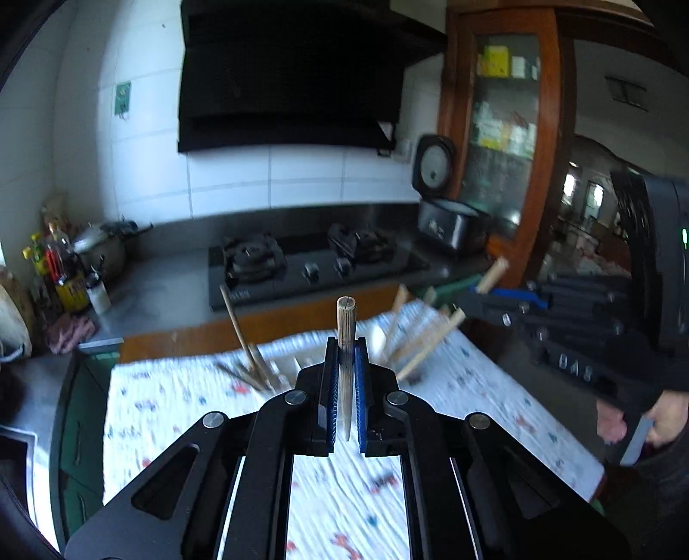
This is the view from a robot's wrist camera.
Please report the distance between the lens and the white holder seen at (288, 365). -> About 0.339 m from the camera.
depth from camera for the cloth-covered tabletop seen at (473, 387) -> That's 0.451 m.
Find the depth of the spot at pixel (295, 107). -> Roughly 0.800 m.
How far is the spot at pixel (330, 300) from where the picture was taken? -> About 0.701 m from the camera.
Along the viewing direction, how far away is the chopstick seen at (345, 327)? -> Around 0.112 m.
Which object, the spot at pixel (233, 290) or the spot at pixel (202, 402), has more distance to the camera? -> The spot at pixel (233, 290), it's more distant.
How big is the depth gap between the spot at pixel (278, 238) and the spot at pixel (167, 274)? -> 0.320 m.
